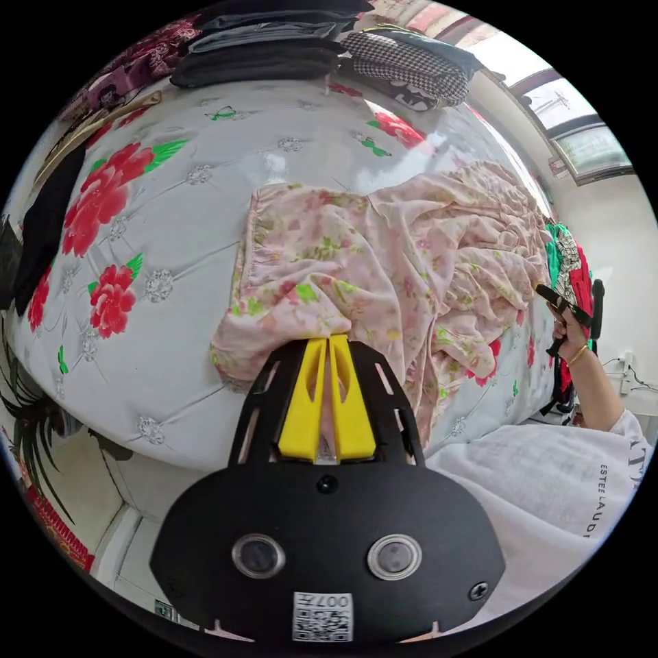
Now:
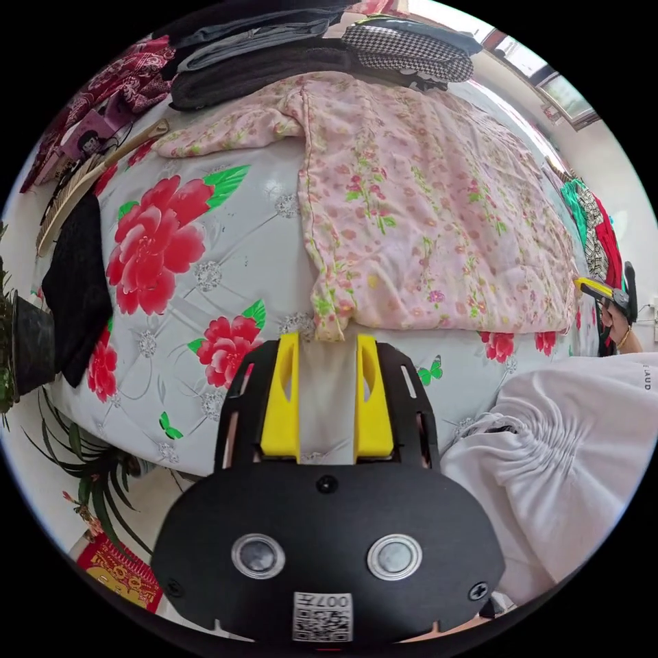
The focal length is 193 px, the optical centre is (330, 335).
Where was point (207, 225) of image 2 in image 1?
[135, 186]
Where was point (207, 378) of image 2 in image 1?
[90, 318]
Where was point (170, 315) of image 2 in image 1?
[86, 259]
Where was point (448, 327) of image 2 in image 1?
moved
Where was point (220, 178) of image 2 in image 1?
[163, 148]
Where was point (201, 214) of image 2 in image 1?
[136, 177]
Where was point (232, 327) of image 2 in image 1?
[116, 275]
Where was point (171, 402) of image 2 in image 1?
[67, 337]
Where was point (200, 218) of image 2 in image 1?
[134, 180]
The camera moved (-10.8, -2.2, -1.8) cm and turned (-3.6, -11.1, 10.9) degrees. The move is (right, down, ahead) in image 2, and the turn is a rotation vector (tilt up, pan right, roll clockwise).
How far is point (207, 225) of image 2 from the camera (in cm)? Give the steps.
Match in image 1: (135, 186)
Lens distortion: too large to triangulate
Depth ≈ 16.7 cm
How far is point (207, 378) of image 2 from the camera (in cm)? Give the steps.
Match in image 1: (90, 318)
Lens distortion: too large to triangulate
Depth ≈ 17.0 cm
